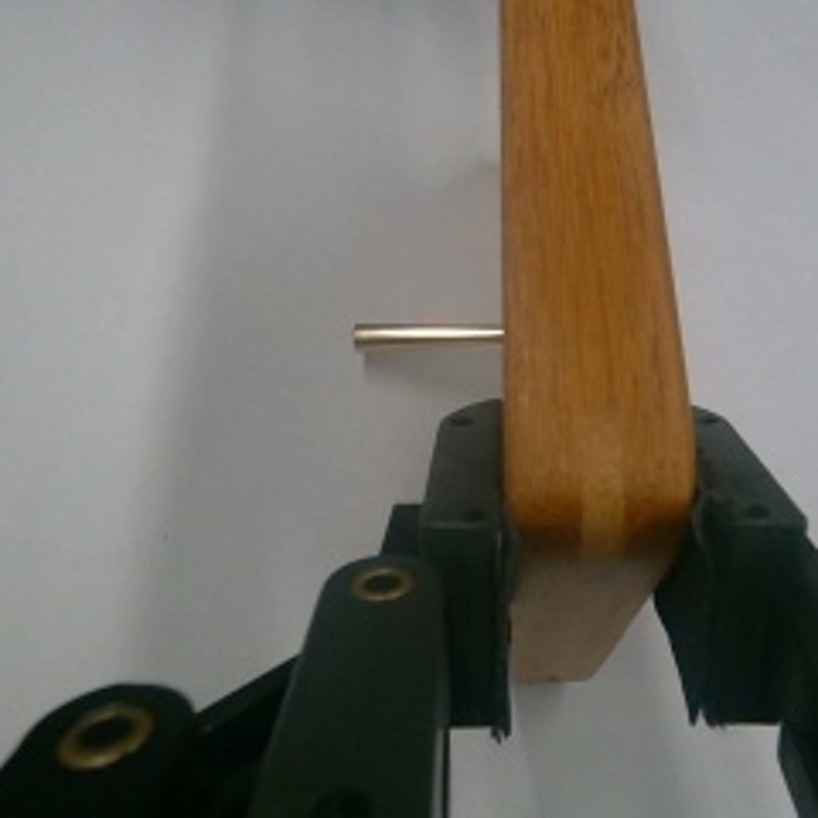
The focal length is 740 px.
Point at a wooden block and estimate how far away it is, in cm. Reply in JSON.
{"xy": [594, 308], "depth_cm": 8.7}
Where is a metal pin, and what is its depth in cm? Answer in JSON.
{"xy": [424, 339], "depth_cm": 21.5}
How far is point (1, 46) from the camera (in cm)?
22.0
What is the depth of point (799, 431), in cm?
23.7
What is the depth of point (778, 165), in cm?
29.3
